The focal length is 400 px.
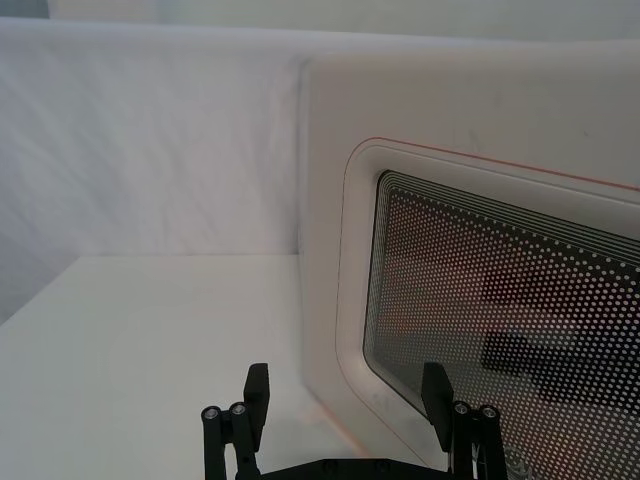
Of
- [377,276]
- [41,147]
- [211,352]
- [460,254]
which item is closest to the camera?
[460,254]

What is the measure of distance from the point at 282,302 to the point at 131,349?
0.539 feet

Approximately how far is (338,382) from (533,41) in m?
0.622

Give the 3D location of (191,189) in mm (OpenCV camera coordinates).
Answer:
(-177, -68, 529)

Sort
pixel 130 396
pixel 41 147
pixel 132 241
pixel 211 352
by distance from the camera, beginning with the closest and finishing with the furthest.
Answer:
pixel 130 396
pixel 211 352
pixel 41 147
pixel 132 241

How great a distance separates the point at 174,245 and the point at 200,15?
0.326 metres

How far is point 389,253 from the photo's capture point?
23.7 cm

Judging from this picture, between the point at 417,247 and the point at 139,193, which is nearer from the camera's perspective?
the point at 417,247

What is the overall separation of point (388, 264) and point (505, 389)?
3.54 inches

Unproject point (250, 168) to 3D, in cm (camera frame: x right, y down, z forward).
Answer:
(-9.8, -9.6, 52.8)

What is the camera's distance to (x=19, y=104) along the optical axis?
46.0 centimetres

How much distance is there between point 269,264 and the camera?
1.801ft

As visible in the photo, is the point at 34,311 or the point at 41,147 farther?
the point at 41,147

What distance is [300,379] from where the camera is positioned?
0.352 m

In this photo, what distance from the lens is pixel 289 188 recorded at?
547 millimetres

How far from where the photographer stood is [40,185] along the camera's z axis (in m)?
0.497

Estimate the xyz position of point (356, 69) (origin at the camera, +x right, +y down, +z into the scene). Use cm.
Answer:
(1.7, -9.1, 21.0)

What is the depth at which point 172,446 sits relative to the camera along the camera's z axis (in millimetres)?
285

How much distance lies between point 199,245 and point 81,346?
8.62 inches

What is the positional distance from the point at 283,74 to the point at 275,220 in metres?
0.193

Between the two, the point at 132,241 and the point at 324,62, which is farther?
the point at 132,241

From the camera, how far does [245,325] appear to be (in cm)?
41.9

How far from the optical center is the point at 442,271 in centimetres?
20.7
